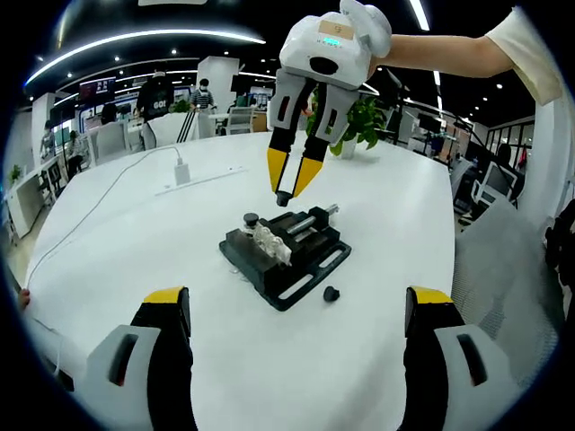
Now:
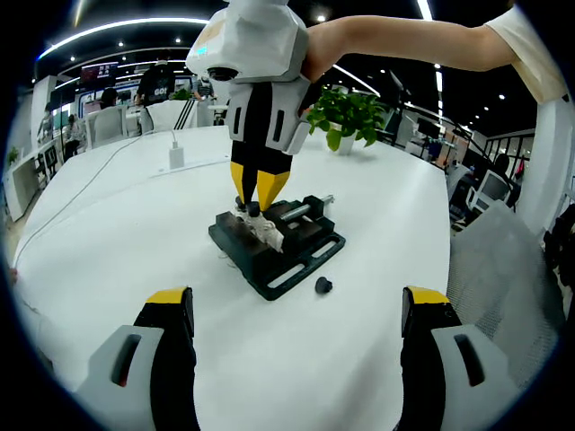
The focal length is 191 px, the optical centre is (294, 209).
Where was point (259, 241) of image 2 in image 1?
[268, 256]
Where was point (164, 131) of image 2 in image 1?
[168, 145]
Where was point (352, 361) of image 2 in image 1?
[359, 364]
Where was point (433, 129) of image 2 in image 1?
[434, 124]
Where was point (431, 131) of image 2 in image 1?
[432, 126]
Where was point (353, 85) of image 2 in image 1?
hidden
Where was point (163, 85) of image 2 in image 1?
[162, 98]
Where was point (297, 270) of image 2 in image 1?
[306, 281]
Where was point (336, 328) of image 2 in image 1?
[344, 334]
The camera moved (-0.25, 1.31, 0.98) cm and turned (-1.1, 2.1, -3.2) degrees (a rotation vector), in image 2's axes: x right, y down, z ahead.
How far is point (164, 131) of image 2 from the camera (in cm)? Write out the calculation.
Same point in image 1: (168, 145)
Lens distortion: too large to triangulate
Estimated depth: about 79.0 cm
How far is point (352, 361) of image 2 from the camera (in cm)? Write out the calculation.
Same point in image 1: (359, 364)
Lens distortion: too large to triangulate
Estimated depth: about 12.6 cm
